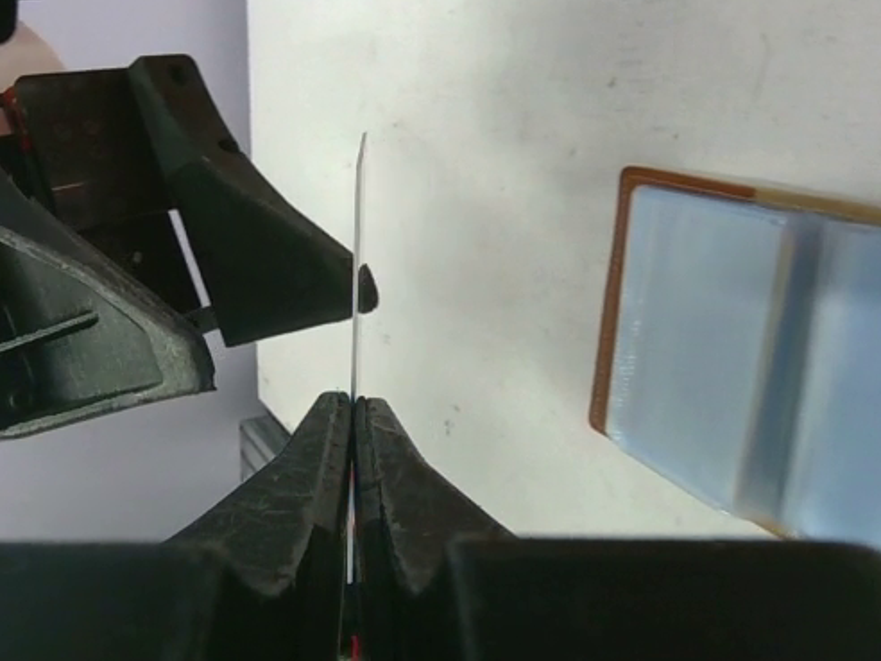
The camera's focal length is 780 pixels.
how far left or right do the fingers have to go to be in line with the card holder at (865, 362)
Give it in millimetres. 137mm to the right.
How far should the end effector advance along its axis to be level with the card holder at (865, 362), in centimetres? Approximately 4.0cm.
